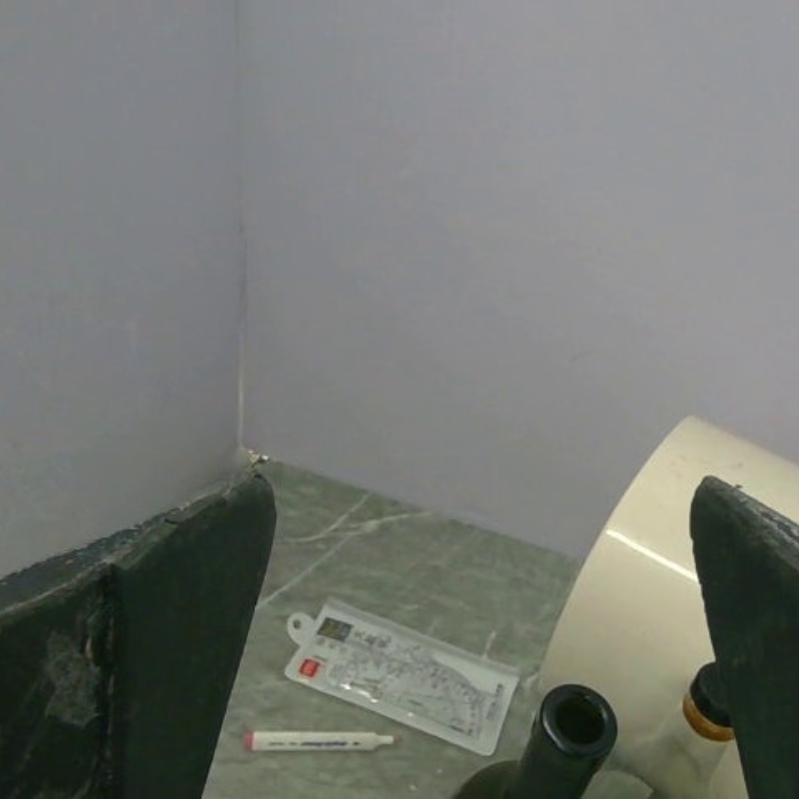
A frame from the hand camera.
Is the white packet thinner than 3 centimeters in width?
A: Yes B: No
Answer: B
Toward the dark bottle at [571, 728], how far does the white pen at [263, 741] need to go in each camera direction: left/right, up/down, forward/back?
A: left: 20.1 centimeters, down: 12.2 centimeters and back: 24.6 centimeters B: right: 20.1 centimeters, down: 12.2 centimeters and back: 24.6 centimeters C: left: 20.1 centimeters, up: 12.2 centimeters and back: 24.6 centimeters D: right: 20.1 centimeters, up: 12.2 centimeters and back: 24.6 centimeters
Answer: D
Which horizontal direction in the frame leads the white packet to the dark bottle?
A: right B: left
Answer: A
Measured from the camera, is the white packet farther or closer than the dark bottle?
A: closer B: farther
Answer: B
